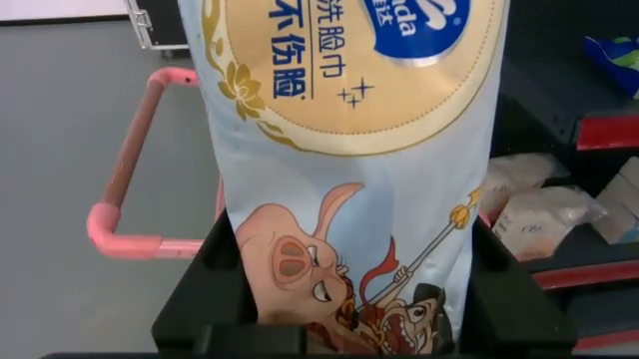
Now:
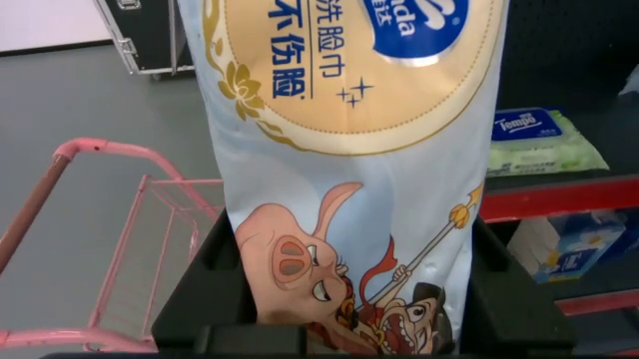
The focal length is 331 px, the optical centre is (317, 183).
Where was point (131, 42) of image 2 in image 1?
[146, 14]
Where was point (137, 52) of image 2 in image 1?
[151, 25]
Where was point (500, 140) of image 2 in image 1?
out of view
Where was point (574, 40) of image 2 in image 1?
out of view
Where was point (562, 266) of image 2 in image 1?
out of view
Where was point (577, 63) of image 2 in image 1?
out of view
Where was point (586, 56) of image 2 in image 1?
out of view
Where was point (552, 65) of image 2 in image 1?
out of view
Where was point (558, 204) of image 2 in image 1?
out of view
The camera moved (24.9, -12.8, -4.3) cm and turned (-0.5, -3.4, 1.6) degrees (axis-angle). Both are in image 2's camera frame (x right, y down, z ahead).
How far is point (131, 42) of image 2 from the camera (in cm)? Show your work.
In image 1: (146, 14)
Lens distortion: small
Corrected for the turn = (146, 14) rotated by (0.5, 3.4, -1.6) degrees = (165, 20)
Shift in x = 165 - 131 = 34 px
Pixels from centre = 165 - 317 = -152 px
Depth = (focal length * move right - pixels from centre * move ahead) / shift = (331 * 24.9 - (-152) * (-4.3)) / 34 = (8241.9 - 653.6) / 34 = 7588.3 / 34 = 223.2 cm
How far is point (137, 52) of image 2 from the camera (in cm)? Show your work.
In image 1: (151, 25)
Lens distortion: small
Corrected for the turn = (151, 25) rotated by (0.5, 3.4, -1.6) degrees = (170, 30)
Shift in x = 170 - 137 = 33 px
Pixels from centre = 170 - 317 = -147 px
Depth = (focal length * move right - pixels from centre * move ahead) / shift = (331 * 24.9 - (-147) * (-4.3)) / 33 = (8241.9 - 632.1) / 33 = 7609.8 / 33 = 230.6 cm
